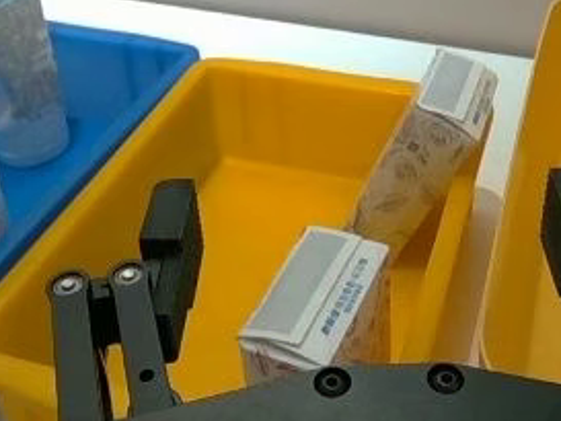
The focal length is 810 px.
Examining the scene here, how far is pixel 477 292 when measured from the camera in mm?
416

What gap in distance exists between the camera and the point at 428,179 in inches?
15.23

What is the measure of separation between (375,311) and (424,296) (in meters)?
0.043

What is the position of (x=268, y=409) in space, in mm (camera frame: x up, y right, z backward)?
(-29, -2, -124)

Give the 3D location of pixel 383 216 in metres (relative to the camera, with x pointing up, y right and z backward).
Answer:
(-0.003, 0.052, -0.410)

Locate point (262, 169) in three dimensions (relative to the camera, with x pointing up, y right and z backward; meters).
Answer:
(0.026, -0.011, -0.498)

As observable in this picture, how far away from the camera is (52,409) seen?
0.304 m

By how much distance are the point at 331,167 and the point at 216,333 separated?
12.8cm

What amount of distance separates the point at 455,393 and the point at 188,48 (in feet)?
1.275

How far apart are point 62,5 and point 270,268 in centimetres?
37.5

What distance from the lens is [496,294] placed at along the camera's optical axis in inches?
11.49

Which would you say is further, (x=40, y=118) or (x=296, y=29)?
(x=296, y=29)

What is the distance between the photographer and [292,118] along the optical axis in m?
0.469

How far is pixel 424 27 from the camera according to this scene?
599 millimetres

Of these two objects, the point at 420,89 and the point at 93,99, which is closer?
the point at 420,89

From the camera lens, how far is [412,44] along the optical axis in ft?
1.994

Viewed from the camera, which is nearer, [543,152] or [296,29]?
[543,152]

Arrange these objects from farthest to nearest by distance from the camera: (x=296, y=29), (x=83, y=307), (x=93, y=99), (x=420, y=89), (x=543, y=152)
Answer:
(x=296, y=29), (x=93, y=99), (x=543, y=152), (x=420, y=89), (x=83, y=307)

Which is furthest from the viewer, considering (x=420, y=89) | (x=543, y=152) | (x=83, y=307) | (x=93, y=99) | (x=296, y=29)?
(x=296, y=29)

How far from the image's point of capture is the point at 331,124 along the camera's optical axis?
0.461 meters

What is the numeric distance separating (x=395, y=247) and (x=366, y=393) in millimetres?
299

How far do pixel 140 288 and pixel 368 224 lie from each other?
267 mm

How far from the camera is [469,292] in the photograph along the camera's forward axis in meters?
0.414
